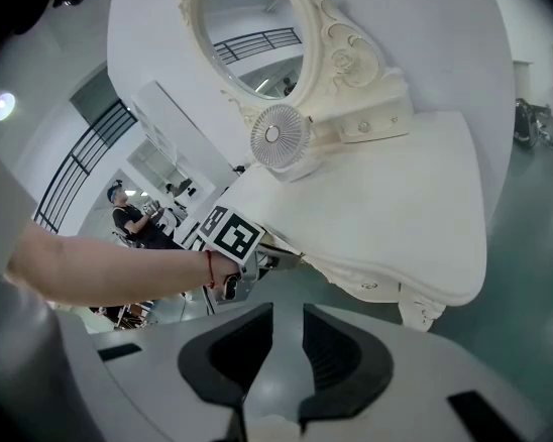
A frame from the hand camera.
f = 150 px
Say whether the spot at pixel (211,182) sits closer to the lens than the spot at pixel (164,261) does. No
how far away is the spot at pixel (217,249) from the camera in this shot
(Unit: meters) 0.212 metres
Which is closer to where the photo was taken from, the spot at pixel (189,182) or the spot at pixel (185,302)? The spot at pixel (185,302)
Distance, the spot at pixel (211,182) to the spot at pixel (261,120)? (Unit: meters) 1.176 metres
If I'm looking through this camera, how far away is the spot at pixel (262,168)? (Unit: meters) 0.702 metres
